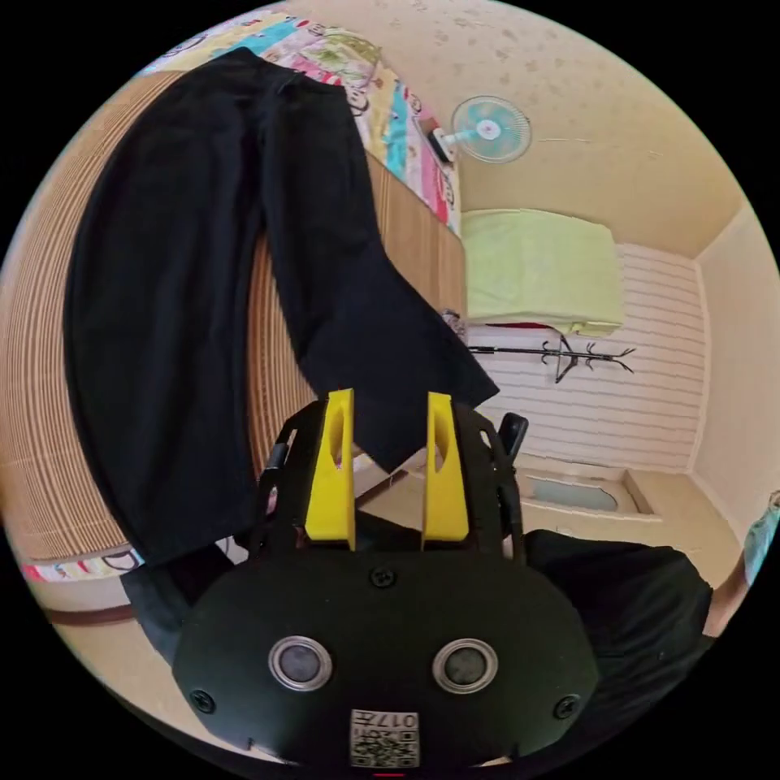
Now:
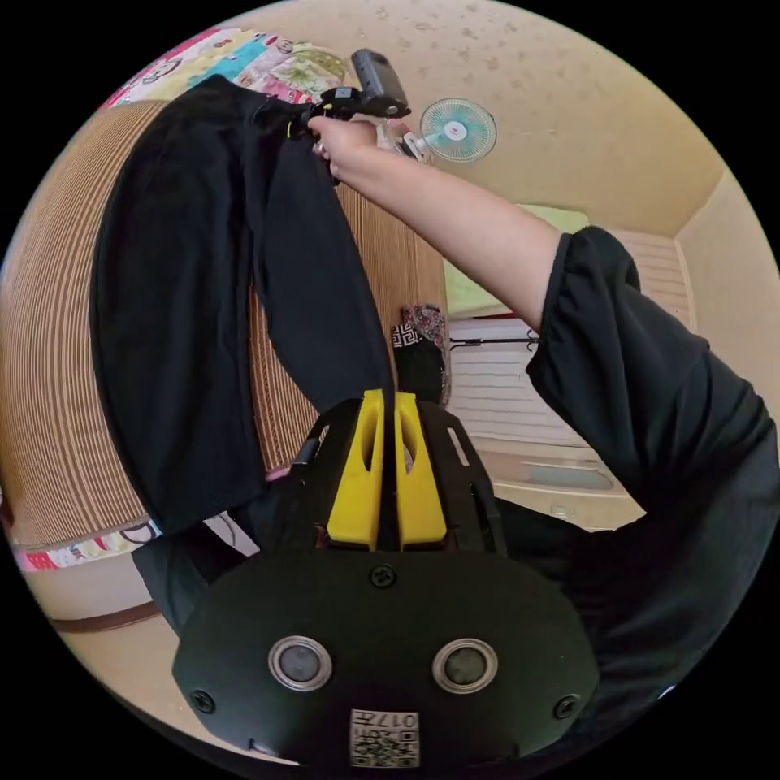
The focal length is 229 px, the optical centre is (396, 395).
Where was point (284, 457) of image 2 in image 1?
hidden
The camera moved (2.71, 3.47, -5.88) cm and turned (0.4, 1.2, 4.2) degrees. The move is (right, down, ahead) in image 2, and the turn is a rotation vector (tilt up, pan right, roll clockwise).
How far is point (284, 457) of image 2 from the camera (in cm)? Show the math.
Same point in image 1: hidden, so can't triangulate
Depth by eye ≈ 39.1 cm
